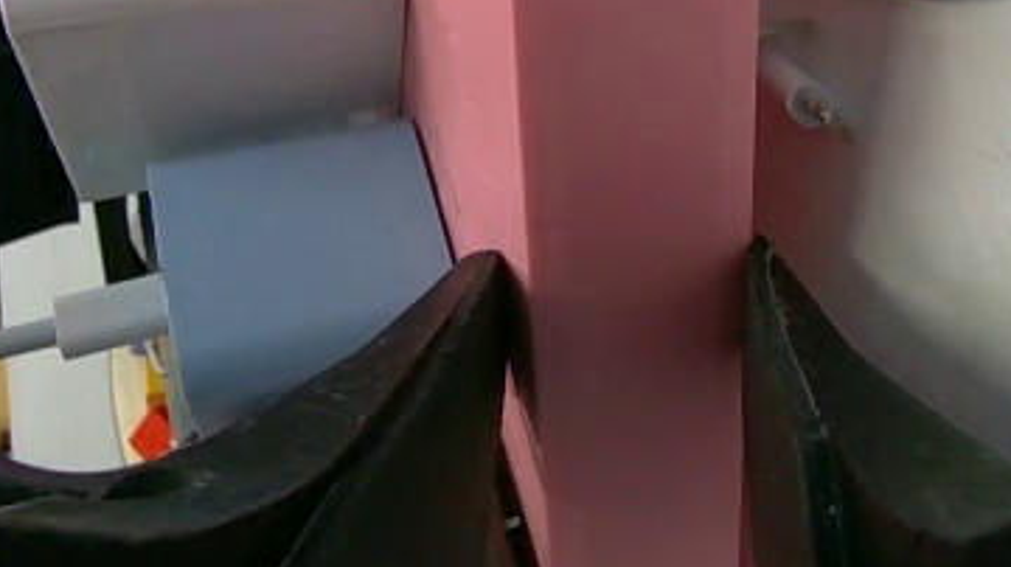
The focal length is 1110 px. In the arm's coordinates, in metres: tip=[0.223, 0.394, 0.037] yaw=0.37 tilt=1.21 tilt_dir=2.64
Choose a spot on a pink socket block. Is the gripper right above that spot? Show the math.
Pink socket block: pixel (579, 63)
Where the gripper would land: (774, 259)
Gap right in the picture: about 0.021 m, after correcting for the viewing angle (in raw pixels, the point is left of the landing spot)
Gap up in the picture: about 0.029 m
Picture right, in the arm's axes = (cos(yaw), sin(yaw)) = (cos(0.37), sin(0.37)) = (0.932, 0.362)
Picture up, in the arm's axes = (-sin(yaw), cos(yaw)) = (-0.362, 0.932)
Move = gap right * picture right + gap up * picture up = 0.021 * (0.932, 0.362) + 0.029 * (-0.362, 0.932) = (0.009, 0.035) m
Target = tip + move = (0.223, 0.394) + (0.009, 0.035) = (0.232, 0.429) m
Length of the move = sqrt(0.009^2 + 0.035^2) = 0.036 m
Lined up (within 0.02 m)? 0.036 >= 0.02, so no
